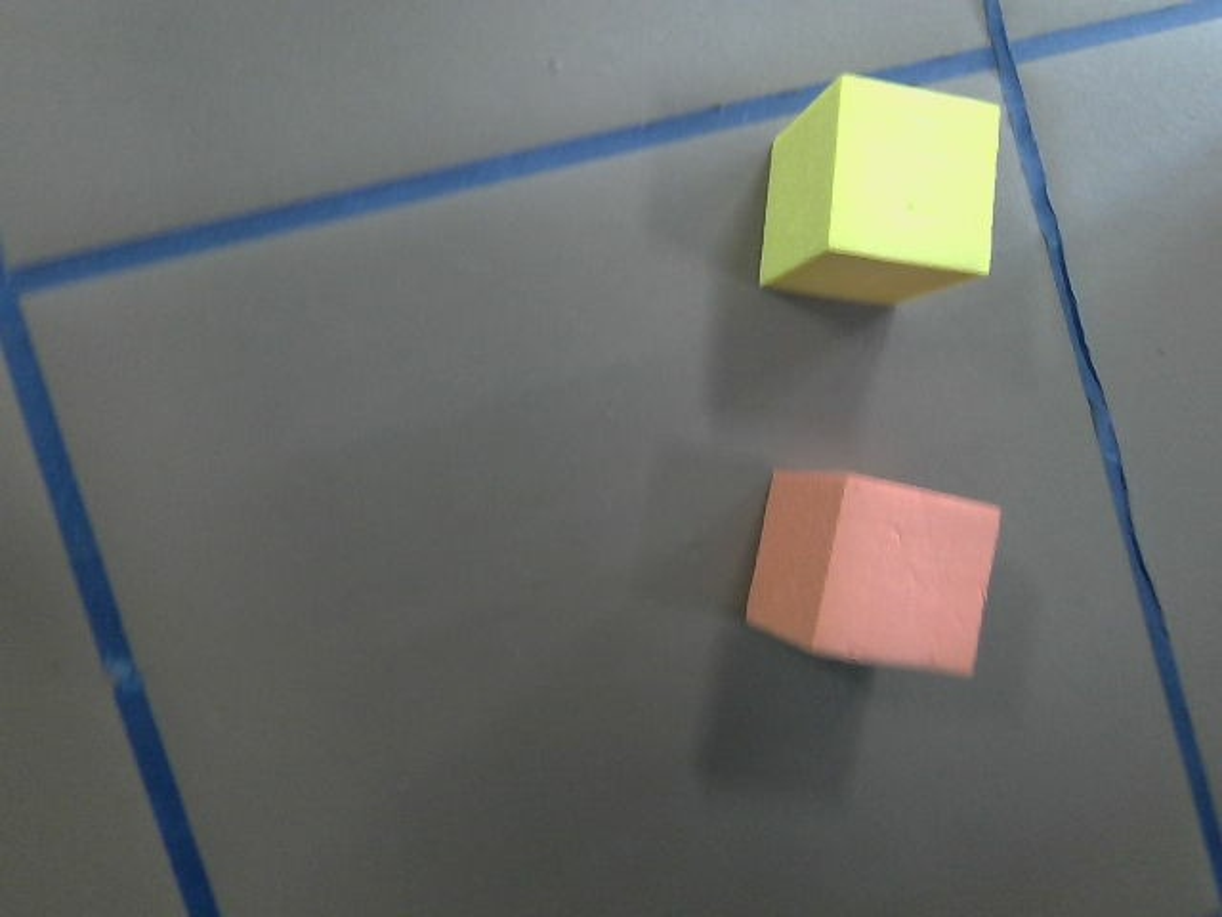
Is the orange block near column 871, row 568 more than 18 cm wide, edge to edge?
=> No
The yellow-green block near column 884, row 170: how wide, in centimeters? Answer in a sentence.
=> The yellow-green block near column 884, row 170 has a width of 8.5 cm.
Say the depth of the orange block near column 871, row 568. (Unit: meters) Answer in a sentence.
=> The z-distance from the camera to the orange block near column 871, row 568 is 0.311 m.
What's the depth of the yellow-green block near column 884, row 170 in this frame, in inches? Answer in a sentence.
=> From the viewpoint of this photo, the yellow-green block near column 884, row 170 is 12.3 in away.
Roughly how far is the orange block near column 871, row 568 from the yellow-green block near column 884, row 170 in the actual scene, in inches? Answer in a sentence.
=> The distance from the orange block near column 871, row 568 to the yellow-green block near column 884, row 170 is 5.5 in.
